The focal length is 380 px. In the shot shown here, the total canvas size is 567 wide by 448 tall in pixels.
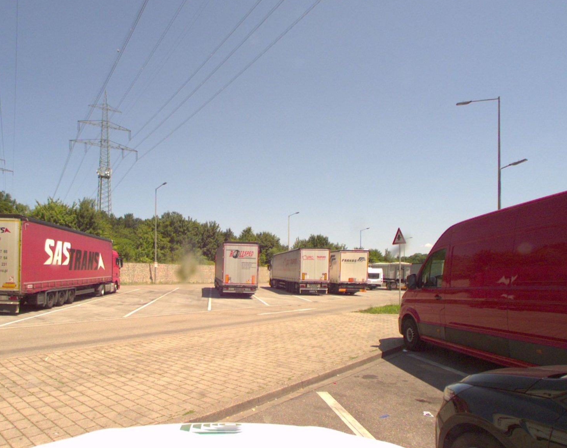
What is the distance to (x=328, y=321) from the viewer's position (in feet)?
40.3

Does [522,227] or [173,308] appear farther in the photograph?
[173,308]

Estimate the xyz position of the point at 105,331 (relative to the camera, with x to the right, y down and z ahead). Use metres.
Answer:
(-5.26, 3.06, 10.11)

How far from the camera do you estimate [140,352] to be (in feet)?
21.5

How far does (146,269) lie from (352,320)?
3800 centimetres

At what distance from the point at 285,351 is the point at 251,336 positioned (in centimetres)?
173

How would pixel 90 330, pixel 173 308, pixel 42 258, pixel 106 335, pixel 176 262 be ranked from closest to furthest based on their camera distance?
pixel 106 335
pixel 90 330
pixel 42 258
pixel 173 308
pixel 176 262

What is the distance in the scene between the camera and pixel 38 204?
40302 millimetres

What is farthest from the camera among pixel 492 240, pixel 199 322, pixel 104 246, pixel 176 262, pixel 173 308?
pixel 176 262

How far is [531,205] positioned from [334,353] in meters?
3.77

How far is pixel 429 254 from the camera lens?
8.19 meters

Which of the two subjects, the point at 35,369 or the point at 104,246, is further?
the point at 104,246

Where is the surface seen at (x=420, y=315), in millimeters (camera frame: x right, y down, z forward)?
(2661, 1873, 8206)

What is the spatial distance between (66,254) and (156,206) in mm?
29457

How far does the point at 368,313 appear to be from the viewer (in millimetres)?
15449

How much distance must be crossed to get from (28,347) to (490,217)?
8962 mm

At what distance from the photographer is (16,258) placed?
12.8 meters

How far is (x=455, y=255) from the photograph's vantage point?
722 cm

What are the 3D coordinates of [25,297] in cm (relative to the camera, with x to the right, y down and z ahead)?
(-1221, 331, 1563)

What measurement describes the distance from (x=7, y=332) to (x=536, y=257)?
1188 centimetres

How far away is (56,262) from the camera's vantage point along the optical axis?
16476 millimetres

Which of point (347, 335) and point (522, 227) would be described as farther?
point (347, 335)

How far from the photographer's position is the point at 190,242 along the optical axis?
5648cm
